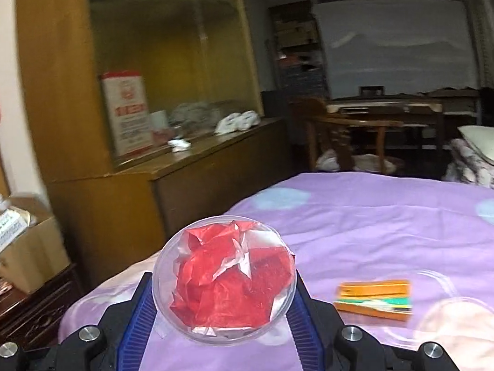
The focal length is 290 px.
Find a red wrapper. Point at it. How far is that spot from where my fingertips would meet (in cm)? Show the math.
Where the fingertips would meet: at (224, 283), depth ≈ 12.9 cm
Red wrapper: at (211, 299), depth ≈ 10.3 cm
Ahead = object depth - fingertip depth = 10.3 - 12.9 = -2.6 cm
Right of the fingertips ≈ -0.5 cm
Down from the fingertips ≈ -0.1 cm
Total distance = √(ahead² + right² + down²) = √((-2.6)² + (-0.5)² + (-0.1)²) = 2.6 cm
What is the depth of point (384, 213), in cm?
56.1
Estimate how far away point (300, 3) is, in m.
2.864
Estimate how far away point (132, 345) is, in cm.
8.0
